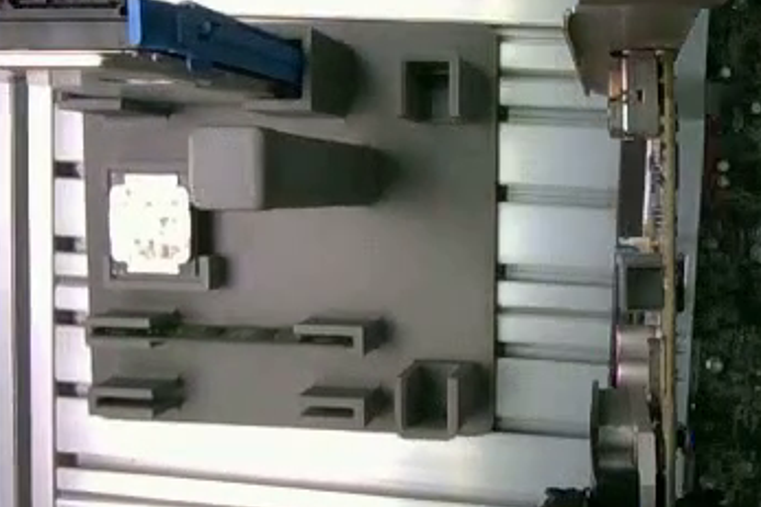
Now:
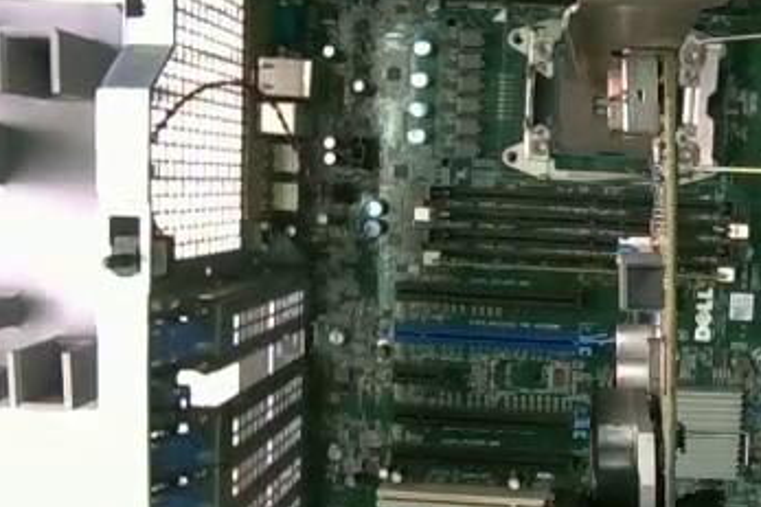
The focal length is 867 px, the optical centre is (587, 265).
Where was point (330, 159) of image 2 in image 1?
[723, 181]
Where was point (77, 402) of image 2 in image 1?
[459, 428]
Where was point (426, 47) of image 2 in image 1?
out of view
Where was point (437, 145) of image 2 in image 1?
out of view
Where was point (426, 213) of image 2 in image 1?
out of view
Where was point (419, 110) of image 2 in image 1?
out of view
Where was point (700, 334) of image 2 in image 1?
out of view
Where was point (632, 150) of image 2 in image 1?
out of view
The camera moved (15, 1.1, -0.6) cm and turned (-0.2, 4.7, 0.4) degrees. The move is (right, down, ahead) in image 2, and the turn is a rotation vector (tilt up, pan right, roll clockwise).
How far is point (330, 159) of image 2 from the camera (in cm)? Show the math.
In image 1: (723, 181)
Lens distortion: small
Corrected for the turn = (723, 181) rotated by (0.2, -4.7, -0.4) degrees = (650, 178)
Parallax in x = 650 - 330 = 320 px
Pixels from centre = 650 - 587 = 63 px
Depth = (focal length * move right - pixels from centre * move ahead) / parallax = (867 * 15 - 63 * (-0.6)) / 320 = (13005 - (-37.8)) / 320 = 13042.8 / 320 = 40.8 cm
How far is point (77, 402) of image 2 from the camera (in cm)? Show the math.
In image 1: (459, 428)
Lens distortion: small
Corrected for the turn = (459, 428) rotated by (0.2, -4.7, -0.4) degrees = (387, 429)
Parallax in x = 387 - 77 = 310 px
Pixels from centre = 387 - 587 = -200 px
Depth = (focal length * move right - pixels from centre * move ahead) / parallax = (867 * 15 - (-200) * (-0.6)) / 310 = (13005 - 120) / 310 = 12885 / 310 = 41.6 cm
